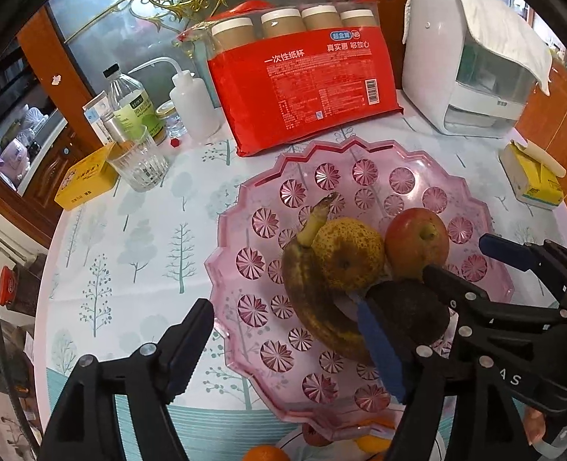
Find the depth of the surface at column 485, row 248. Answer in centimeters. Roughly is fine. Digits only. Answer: 14
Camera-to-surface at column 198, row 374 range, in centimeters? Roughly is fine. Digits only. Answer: 20
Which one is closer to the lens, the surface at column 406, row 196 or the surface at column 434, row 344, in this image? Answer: surface at column 434, row 344
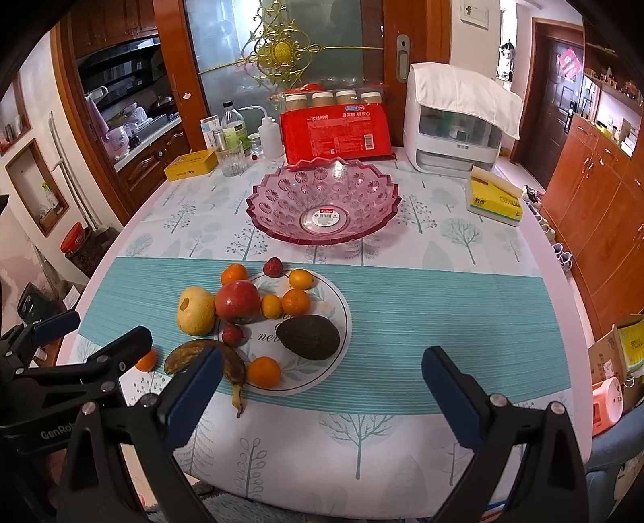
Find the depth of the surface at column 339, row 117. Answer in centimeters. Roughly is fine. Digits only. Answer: 52
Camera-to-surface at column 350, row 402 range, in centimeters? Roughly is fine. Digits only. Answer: 27
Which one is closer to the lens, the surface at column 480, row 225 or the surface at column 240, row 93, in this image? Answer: surface at column 480, row 225
